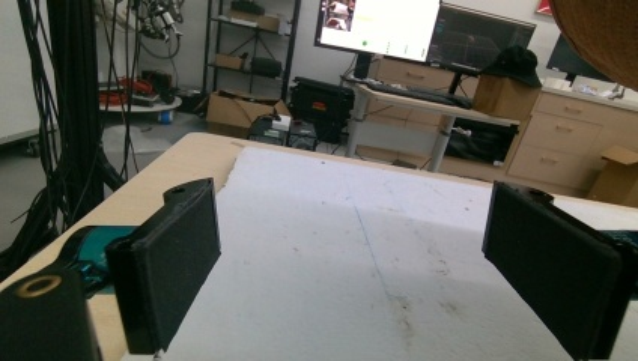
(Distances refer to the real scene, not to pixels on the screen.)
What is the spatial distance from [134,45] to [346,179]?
2827 mm

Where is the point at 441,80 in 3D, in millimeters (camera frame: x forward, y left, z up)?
(2325, -874, 717)

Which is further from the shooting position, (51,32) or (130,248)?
(51,32)

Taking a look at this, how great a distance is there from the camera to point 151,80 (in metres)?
3.016

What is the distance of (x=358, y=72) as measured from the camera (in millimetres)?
1915

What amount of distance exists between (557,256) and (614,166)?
134.00 inches

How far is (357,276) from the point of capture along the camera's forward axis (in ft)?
0.781

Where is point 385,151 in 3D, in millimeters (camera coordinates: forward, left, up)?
(2174, -443, 197)

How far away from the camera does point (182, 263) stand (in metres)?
0.075

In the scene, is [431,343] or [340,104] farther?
[340,104]

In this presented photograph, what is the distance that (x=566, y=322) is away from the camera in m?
0.074

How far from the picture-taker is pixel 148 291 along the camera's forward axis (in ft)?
0.207

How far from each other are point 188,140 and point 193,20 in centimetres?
316.1

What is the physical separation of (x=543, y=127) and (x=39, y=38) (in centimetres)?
326.8

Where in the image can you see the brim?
(601, 35)

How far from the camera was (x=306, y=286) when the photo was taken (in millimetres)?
216

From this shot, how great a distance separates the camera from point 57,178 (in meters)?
0.977
